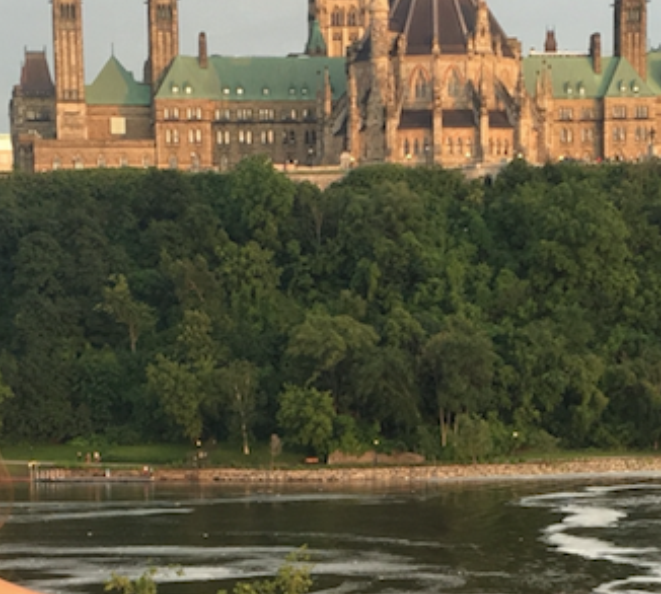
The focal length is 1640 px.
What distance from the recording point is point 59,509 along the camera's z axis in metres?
53.6

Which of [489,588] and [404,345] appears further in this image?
[404,345]

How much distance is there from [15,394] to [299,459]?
15.5m

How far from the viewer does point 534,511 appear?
169 ft

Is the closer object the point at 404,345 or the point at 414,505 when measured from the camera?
the point at 414,505

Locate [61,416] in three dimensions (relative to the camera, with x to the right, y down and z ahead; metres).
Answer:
(-12.55, 5.58, 75.79)

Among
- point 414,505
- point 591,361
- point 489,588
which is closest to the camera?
point 489,588

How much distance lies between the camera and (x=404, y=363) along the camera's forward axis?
2765 inches

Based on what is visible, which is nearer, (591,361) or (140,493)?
(140,493)

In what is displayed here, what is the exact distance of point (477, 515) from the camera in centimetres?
5106

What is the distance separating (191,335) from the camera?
76174 millimetres

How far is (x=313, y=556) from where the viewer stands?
4183cm

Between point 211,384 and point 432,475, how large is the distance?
11923 mm

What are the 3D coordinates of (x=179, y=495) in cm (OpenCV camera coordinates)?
(-553, 728, 5949)

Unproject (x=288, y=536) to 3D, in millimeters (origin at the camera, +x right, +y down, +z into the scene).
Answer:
(-1183, 6851, 46600)

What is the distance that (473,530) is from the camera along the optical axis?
1864 inches

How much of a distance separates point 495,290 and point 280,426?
15814 mm

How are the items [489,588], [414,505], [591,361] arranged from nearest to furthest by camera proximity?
[489,588]
[414,505]
[591,361]

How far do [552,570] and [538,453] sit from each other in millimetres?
29535

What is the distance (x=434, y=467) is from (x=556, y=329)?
13.7 metres

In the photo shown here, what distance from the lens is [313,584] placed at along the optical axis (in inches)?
1447

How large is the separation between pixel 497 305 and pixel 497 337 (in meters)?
3.60

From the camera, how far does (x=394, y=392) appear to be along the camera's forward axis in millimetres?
69747
